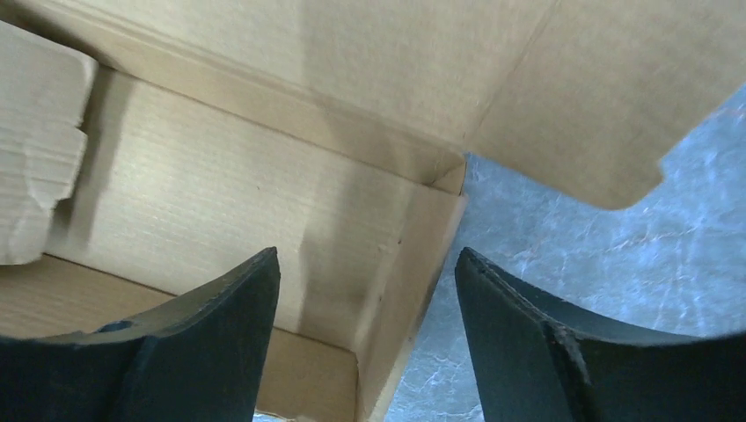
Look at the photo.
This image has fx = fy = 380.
**Question:** the depth at the box located at [270, 70]?
**Answer:** 4.5in

**Question:** teleop check: sideways distance from claw to the box located at [270, 70]?
**Answer:** left by 1.1in

